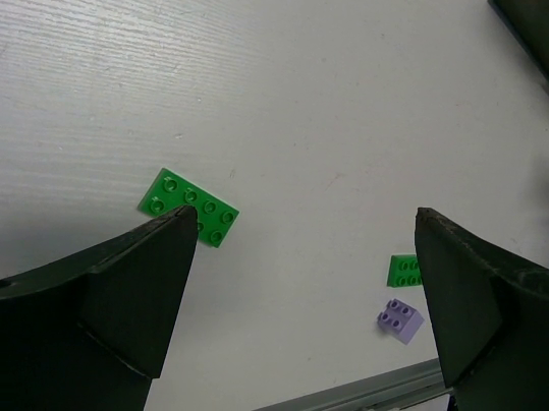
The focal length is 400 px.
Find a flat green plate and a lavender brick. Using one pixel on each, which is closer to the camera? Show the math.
Flat green plate: pixel (214, 214), depth ≈ 28.9 cm
Lavender brick: pixel (399, 320), depth ≈ 39.4 cm
Compare the depths: 28.9 < 39.4
Closer: flat green plate
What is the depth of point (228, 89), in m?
0.293
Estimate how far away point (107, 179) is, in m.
0.255
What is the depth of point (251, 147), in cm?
30.8
